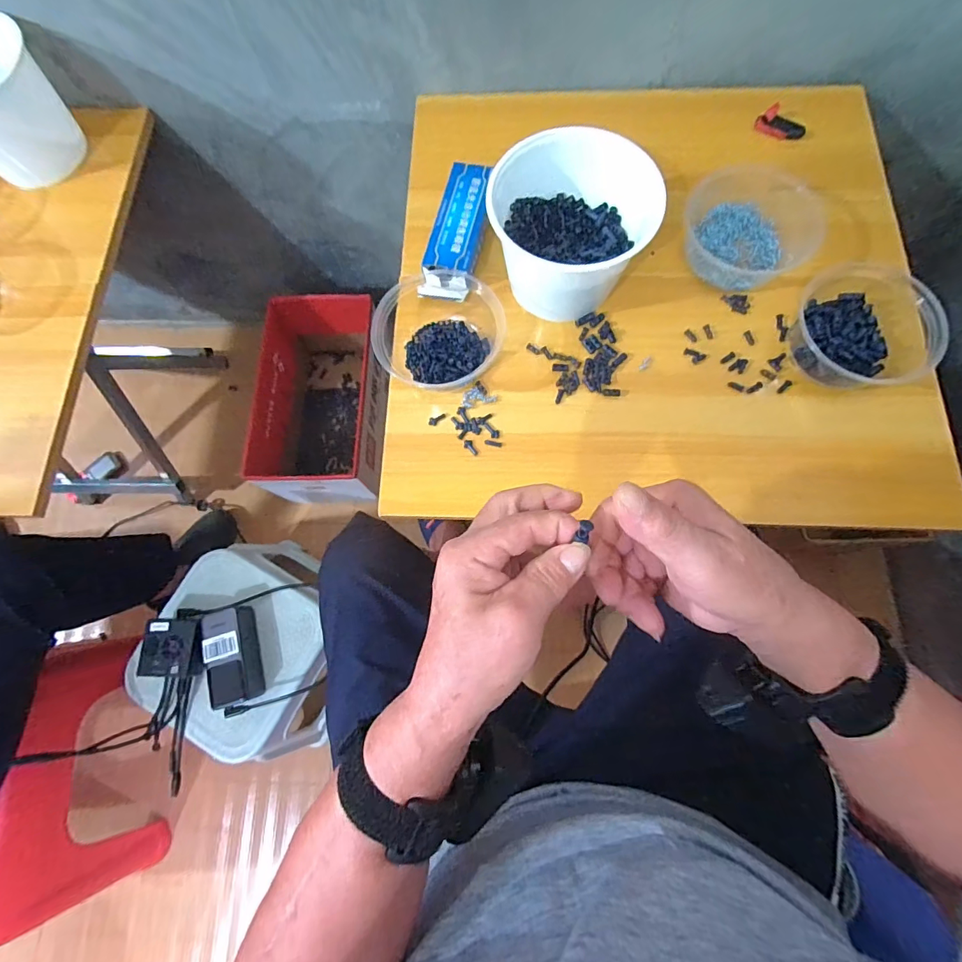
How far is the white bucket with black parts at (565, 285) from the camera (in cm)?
48.4
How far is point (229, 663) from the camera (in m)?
0.630
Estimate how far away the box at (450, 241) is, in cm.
54.5
